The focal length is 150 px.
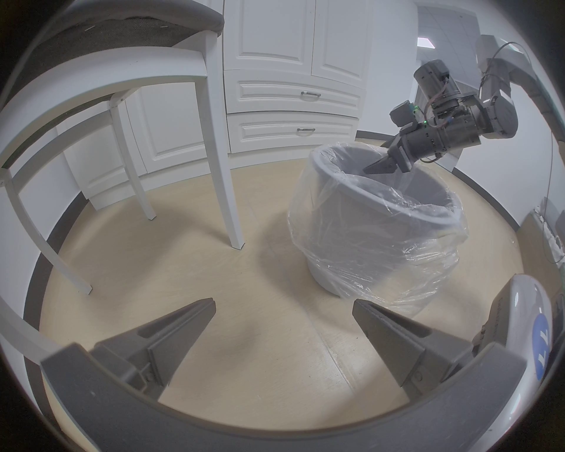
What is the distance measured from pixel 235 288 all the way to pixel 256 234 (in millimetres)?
157

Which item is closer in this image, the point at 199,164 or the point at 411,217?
the point at 411,217

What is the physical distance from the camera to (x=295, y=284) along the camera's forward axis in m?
0.312

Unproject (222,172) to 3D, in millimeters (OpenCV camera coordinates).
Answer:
(-98, -91, 233)

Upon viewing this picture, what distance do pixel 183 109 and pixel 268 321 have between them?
0.759 m

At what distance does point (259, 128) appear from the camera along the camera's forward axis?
2.069ft

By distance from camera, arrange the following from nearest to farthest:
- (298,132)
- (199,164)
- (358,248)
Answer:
(358,248)
(199,164)
(298,132)

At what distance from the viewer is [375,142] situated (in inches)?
59.41

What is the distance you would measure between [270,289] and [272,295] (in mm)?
14

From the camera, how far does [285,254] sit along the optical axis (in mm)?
369

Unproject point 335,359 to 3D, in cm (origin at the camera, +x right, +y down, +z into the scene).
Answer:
(9.3, 23.2, 20.5)

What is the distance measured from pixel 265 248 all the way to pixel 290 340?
21.7 cm

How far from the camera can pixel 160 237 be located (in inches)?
15.23

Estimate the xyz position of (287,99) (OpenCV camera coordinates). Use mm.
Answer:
(23, -581, 568)

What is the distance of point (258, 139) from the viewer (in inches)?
26.27

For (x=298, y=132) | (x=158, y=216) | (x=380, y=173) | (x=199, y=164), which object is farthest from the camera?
(x=298, y=132)

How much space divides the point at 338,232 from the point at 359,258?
4.0 cm

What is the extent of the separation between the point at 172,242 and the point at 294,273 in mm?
349

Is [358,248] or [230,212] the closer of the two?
[358,248]

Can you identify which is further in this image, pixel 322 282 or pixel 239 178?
pixel 239 178

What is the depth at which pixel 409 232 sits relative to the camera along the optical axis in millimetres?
114

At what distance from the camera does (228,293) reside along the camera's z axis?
0.951 feet

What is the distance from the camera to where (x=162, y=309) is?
0.806 feet
